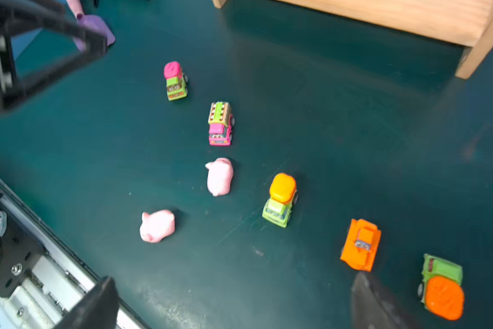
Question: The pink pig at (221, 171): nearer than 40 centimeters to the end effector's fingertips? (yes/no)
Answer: yes

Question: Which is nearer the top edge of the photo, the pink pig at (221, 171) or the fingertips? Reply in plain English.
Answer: The pink pig at (221, 171) is closer to the top edge than the fingertips.

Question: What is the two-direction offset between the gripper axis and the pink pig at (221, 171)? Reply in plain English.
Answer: You'd move 0.5 centimeters left and 11.8 centimeters down.

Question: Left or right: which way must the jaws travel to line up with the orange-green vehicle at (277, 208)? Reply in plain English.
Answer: I'm going with right.

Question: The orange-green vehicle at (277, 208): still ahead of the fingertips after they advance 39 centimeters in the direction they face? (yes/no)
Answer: no

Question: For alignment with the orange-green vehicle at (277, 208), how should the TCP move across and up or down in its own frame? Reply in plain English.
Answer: It's 5.8 centimeters right and 13.0 centimeters down.

